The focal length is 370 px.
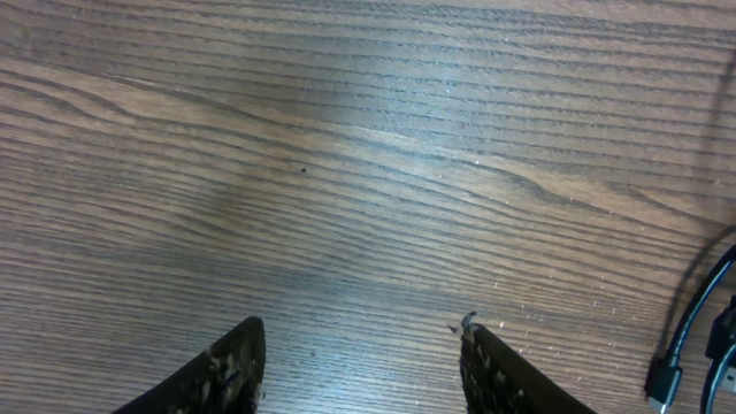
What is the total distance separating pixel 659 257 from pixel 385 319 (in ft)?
0.501

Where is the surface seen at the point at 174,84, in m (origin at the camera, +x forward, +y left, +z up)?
(0.161, 0.085, 0.054)

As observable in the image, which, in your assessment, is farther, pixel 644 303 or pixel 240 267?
pixel 644 303

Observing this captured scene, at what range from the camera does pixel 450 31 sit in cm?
17.1

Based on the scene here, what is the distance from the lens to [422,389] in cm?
19.8

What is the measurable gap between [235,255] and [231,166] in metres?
0.042

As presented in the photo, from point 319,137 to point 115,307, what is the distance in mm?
124

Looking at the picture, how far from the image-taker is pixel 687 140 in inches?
7.56

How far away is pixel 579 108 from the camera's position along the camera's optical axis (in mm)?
183

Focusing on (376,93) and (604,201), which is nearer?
(376,93)

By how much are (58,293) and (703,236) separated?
32.8 cm

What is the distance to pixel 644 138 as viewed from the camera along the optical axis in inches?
7.45

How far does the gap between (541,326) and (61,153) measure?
0.805ft

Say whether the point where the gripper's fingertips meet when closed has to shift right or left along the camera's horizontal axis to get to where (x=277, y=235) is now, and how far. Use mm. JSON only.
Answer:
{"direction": "left", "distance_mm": 42}

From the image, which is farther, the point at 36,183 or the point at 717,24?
the point at 717,24

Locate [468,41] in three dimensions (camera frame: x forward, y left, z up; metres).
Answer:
(0.172, -0.046, 0.077)

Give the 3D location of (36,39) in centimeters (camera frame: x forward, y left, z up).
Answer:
(15.3, 13.8, 7.0)

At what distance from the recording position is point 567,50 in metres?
0.178

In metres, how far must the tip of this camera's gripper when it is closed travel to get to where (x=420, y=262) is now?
0.095

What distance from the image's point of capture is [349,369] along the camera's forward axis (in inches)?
7.53

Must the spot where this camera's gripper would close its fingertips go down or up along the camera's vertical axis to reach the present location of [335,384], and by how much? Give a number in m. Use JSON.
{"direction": "down", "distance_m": 0.057}

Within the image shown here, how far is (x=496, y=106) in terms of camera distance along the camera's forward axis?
178mm

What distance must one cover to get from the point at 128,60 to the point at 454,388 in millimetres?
222

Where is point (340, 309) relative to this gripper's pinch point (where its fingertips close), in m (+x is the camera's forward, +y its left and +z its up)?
(0.091, 0.013, -0.017)

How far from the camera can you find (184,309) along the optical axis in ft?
0.581
